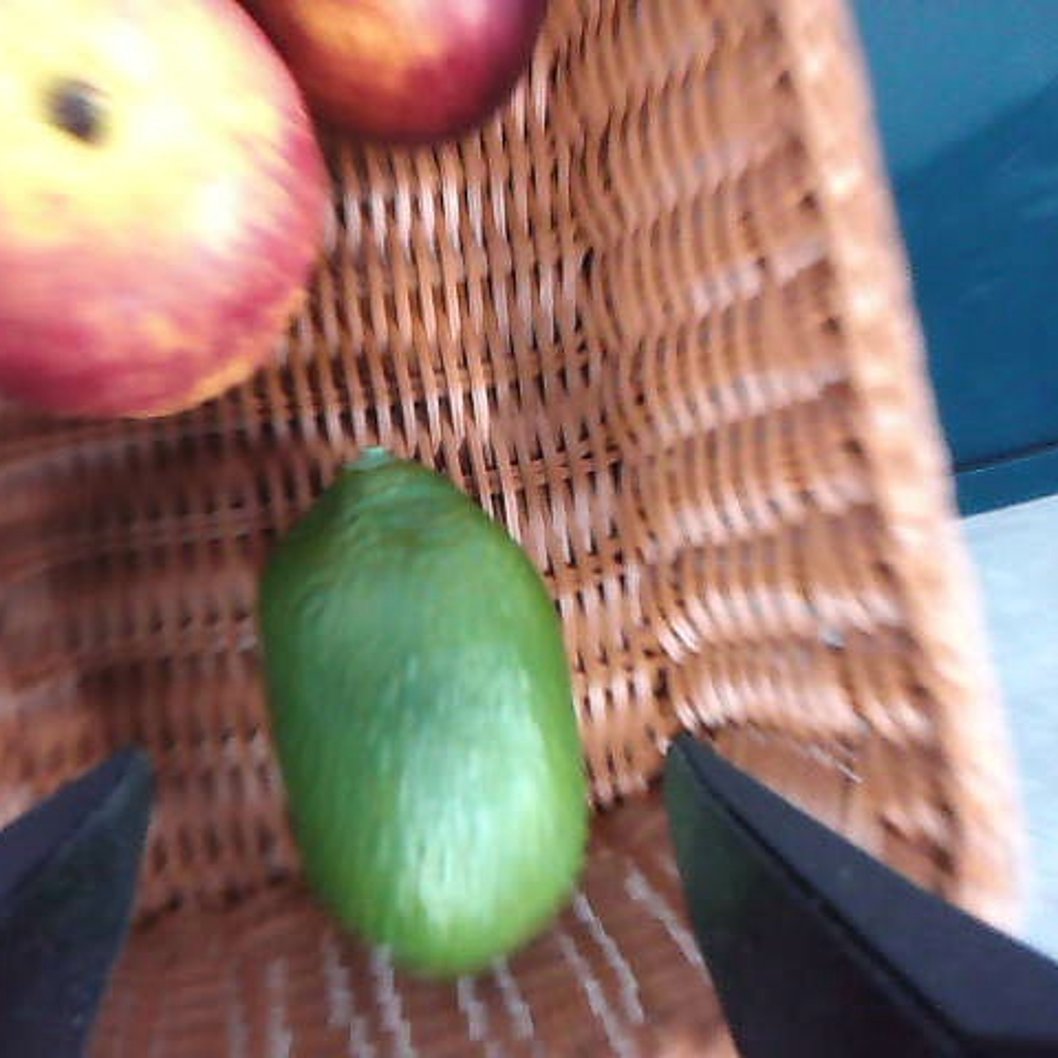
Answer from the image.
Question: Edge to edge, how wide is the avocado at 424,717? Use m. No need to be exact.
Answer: 0.05 m

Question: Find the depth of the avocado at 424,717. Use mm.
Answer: 152 mm

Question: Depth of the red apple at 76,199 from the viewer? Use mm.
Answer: 138 mm

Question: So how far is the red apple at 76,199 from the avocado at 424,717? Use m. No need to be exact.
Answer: 0.09 m

